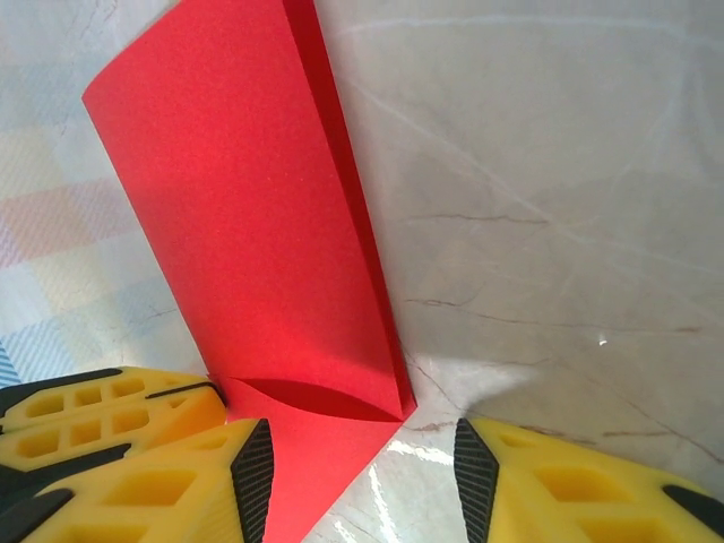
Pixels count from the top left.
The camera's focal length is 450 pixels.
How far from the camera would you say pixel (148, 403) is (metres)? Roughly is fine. 0.15 metres
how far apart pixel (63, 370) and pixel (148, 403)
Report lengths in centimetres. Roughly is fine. 27 centimetres
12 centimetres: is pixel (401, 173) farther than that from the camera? No
